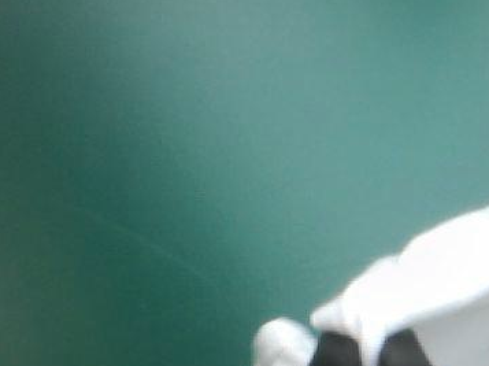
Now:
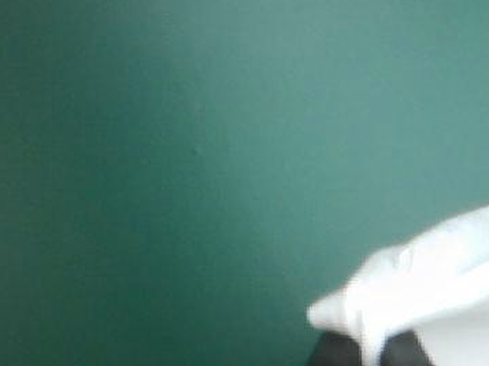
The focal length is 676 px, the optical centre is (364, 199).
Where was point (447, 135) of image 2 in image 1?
[339, 73]
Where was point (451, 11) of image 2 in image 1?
[334, 8]
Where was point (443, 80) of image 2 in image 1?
[333, 44]
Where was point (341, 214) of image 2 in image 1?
[283, 122]
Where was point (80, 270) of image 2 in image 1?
[140, 172]
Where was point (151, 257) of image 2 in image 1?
[179, 159]
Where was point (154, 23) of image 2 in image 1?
[166, 39]
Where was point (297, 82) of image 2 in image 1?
[251, 58]
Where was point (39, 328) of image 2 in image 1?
[121, 204]
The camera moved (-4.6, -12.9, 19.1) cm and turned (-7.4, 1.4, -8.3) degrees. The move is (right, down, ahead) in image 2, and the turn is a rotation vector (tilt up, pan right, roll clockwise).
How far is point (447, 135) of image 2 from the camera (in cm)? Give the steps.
Match in image 1: (339, 73)
Lens distortion: small
Without the rotation = (339, 73) rotated by (7.4, -1.4, 8.3) degrees = (347, -24)
Shift in y = -24 - 135 = -159 px
Pixels from centre = -24 - 199 = -223 px
Depth = (focal length · move down - pixels from centre · move ahead) / shift = (676 · (-12.9) - (-223) · 19.1) / (-159) = (-8720.4 - (-4259.3)) / (-159) = -4461.1 / (-159) = 28.1 cm
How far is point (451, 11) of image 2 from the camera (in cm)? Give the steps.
Match in image 1: (334, 8)
Lens distortion: small
Without the rotation = (334, 8) rotated by (7.4, -1.4, 8.3) degrees = (351, -94)
Shift in y = -94 - 11 = -105 px
Pixels from centre = -94 - 199 = -293 px
Depth = (focal length · move down - pixels from centre · move ahead) / shift = (676 · (-12.9) - (-293) · 19.1) / (-105) = (-8720.4 - (-5596.3)) / (-105) = -3124.1 / (-105) = 29.8 cm
